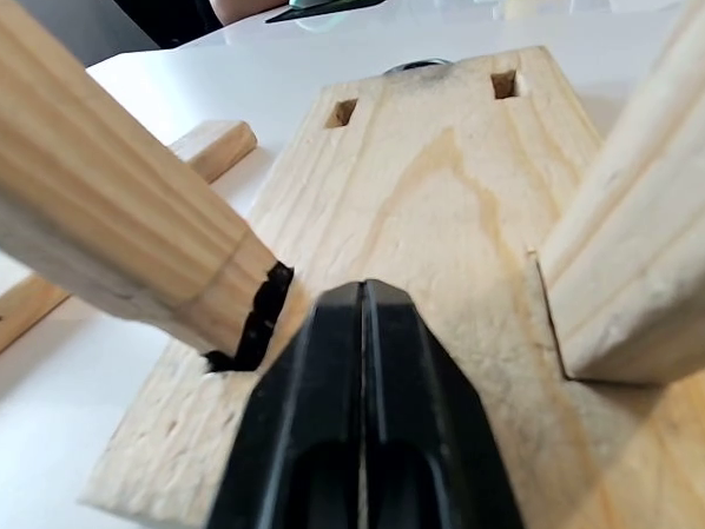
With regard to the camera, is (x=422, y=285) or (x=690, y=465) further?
(x=422, y=285)

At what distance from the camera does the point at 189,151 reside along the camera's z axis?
232mm

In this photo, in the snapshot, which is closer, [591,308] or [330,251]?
[591,308]

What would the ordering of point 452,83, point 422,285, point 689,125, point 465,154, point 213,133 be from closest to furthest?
1. point 689,125
2. point 422,285
3. point 465,154
4. point 452,83
5. point 213,133

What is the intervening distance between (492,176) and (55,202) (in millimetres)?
128

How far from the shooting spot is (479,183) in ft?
0.433

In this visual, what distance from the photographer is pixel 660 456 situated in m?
0.067

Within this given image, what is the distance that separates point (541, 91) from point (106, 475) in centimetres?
21.3

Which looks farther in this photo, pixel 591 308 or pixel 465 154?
pixel 465 154

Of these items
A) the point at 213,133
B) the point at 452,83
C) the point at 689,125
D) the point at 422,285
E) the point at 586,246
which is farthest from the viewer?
the point at 213,133

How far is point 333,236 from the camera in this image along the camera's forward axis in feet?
0.425

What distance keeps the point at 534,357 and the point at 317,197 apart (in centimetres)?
10.1

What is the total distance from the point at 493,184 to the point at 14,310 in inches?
8.31

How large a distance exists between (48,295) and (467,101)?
0.723 ft

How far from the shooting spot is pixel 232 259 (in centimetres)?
9.9

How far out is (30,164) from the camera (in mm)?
69

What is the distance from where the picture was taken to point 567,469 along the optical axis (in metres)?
0.068

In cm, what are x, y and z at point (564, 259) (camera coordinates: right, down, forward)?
(5.0, -0.1, 8.4)

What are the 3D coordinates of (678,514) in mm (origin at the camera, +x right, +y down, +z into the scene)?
(59, 45, 61)

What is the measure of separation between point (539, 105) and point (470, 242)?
90 millimetres

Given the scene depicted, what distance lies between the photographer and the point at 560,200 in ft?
0.381

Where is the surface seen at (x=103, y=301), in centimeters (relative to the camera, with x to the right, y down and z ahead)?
(-5.6, 0.8, 8.1)

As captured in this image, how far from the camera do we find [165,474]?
0.263ft
